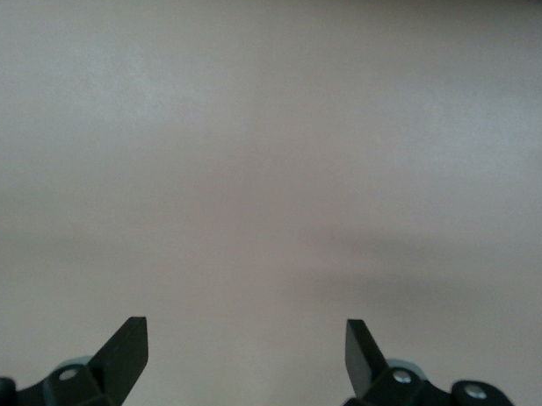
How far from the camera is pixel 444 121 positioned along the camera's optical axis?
0.555m

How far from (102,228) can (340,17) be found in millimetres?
521

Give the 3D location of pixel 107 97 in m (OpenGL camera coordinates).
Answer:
(-0.263, 0.170, -0.544)

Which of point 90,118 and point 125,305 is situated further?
point 125,305

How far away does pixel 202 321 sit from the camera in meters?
0.609

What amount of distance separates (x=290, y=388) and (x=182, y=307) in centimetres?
25.4

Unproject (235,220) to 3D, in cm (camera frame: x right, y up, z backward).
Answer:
(-6.0, -3.0, -57.9)

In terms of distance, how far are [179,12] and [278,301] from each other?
0.503 m

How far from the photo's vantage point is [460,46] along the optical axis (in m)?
0.536

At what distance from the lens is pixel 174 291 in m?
0.599

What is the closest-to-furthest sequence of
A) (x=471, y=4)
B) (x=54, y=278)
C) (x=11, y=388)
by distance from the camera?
1. (x=11, y=388)
2. (x=471, y=4)
3. (x=54, y=278)

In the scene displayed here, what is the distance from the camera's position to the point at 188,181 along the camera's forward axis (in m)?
0.567

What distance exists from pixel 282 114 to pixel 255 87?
0.200ft

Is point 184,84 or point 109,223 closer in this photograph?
point 184,84

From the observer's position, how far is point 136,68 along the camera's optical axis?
1.763 ft

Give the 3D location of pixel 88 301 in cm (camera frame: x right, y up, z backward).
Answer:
(-32.5, -17.5, -60.1)

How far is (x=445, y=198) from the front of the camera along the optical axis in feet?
1.890

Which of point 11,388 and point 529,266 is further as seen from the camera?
point 529,266

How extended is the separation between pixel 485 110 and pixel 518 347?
1.440 ft

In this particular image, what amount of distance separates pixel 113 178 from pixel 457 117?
0.578 m

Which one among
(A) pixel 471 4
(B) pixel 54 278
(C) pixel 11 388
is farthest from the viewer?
(B) pixel 54 278

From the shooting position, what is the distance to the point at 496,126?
55.7cm

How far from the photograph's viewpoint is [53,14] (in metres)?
0.523
